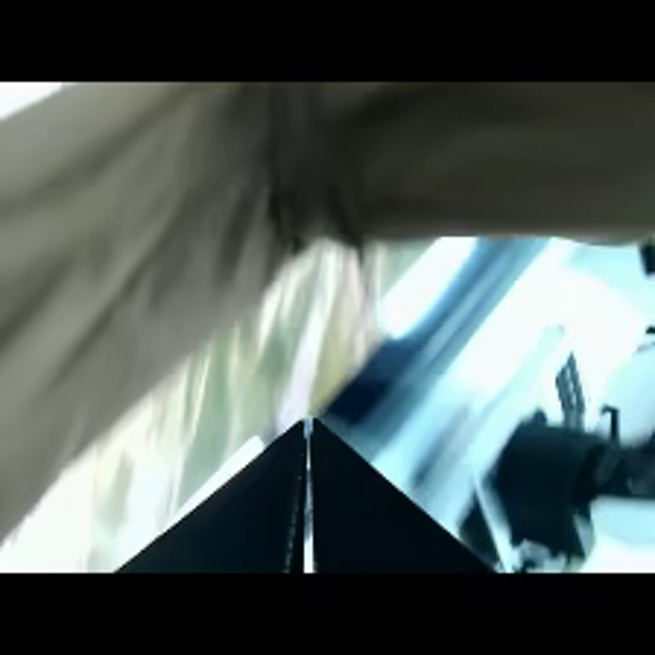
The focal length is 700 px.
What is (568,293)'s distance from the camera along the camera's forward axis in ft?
2.496

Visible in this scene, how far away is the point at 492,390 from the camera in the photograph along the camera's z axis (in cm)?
66.5

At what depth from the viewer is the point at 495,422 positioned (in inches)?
25.98

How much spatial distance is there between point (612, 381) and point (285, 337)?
0.570m

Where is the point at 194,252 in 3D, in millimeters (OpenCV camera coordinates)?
(-61, -47, 387)

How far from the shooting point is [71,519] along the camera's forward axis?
36.5 cm

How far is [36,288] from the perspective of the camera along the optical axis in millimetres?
325

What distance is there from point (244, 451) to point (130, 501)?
3.31 inches

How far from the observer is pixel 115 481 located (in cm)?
38.0

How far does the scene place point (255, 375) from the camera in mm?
442

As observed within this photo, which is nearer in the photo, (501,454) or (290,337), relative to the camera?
(290,337)

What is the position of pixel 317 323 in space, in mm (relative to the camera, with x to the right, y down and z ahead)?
(8, -11, 475)

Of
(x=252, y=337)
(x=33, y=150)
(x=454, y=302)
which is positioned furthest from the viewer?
(x=454, y=302)

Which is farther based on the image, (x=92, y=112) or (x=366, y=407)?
(x=366, y=407)

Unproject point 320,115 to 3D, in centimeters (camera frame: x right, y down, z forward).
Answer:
(0.9, -13.2, 41.4)

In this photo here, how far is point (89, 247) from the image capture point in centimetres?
34.0

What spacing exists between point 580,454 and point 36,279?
0.472m

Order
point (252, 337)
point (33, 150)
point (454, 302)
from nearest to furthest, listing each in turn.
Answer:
point (33, 150)
point (252, 337)
point (454, 302)

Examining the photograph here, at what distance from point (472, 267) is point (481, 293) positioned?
0.106ft

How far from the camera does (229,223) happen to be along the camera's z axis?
40.2 cm

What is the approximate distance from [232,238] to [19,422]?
0.505 ft

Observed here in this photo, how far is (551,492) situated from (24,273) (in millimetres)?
481

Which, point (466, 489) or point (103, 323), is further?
point (466, 489)
